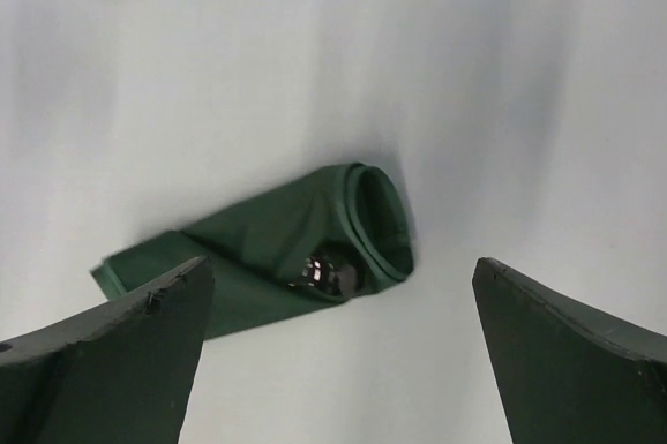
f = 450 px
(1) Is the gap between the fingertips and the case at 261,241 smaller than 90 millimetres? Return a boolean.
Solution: false
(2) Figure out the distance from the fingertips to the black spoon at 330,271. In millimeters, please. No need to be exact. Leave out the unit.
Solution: 149
